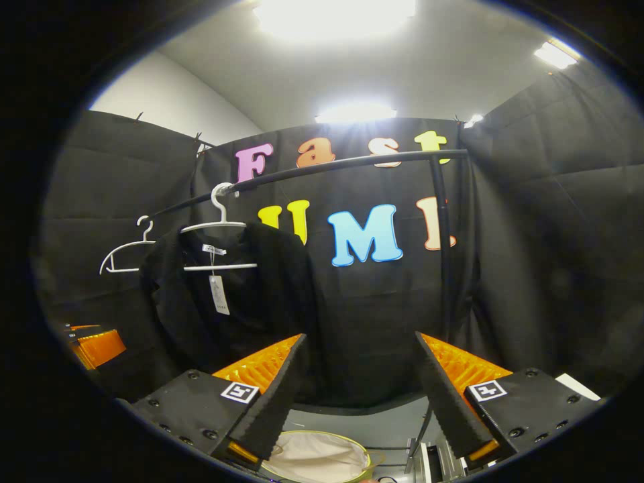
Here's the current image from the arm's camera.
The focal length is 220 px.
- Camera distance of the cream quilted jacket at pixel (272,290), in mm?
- The camera can't see the cream quilted jacket from here.
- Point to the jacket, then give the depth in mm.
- (225,302), 379 mm
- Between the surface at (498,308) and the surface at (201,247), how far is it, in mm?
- 1063 mm.
